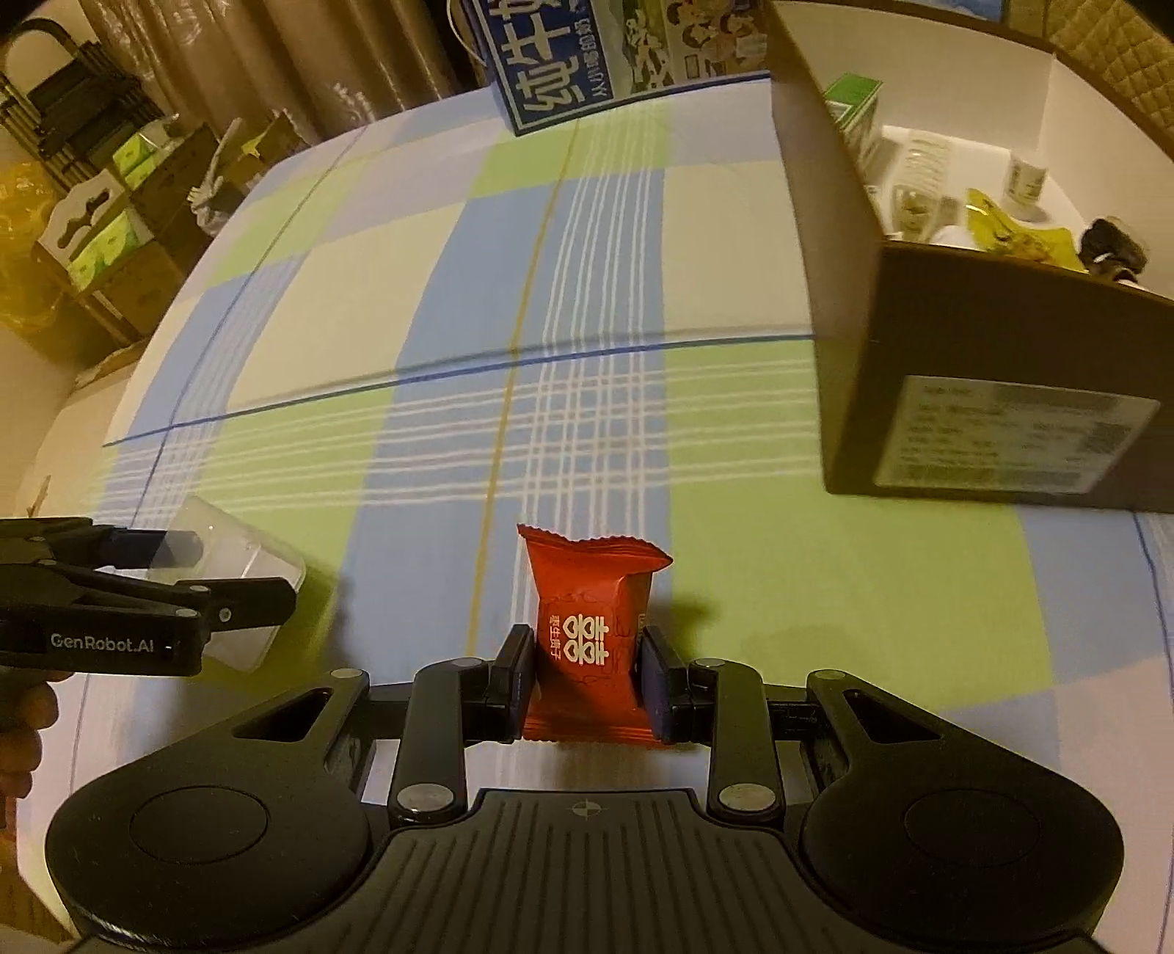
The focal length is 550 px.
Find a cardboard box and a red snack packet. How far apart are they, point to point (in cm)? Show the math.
Cardboard box: at (976, 376), depth ≈ 12.3 cm
Red snack packet: at (593, 584), depth ≈ 13.6 cm
Difference in the image plane ≈ 12.1 cm
Depth difference = 13.6 − 12.3 = 1.3 cm
Distance = √(difference in the image plane² + depth difference²) = √(12.1² + 1.3²) = 12.2 cm
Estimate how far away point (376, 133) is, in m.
0.50
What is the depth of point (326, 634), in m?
0.22
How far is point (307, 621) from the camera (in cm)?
22.6
